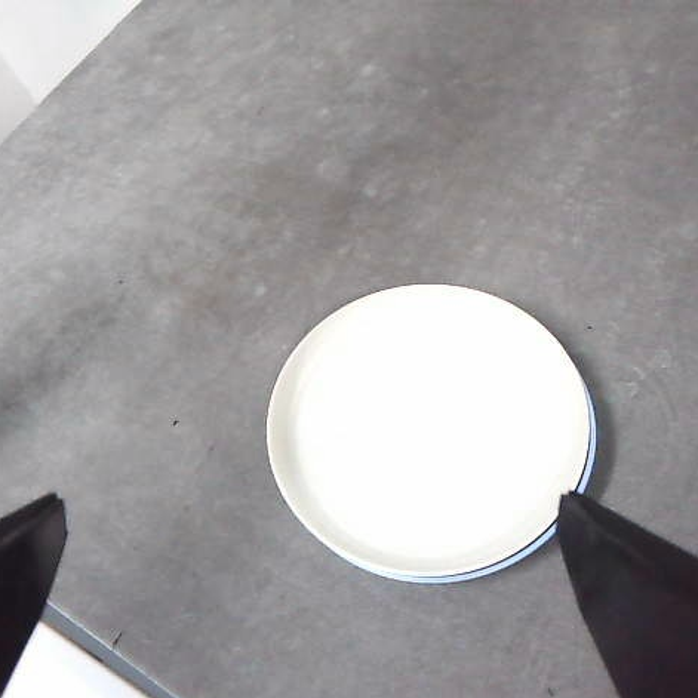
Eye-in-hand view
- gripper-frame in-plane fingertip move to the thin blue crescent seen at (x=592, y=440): 6.7 in right; 4.9 in down
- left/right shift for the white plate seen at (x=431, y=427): 3.2 in right
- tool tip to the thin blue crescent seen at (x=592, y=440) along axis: 10.0 in
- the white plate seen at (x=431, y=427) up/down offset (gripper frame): 5.4 in down
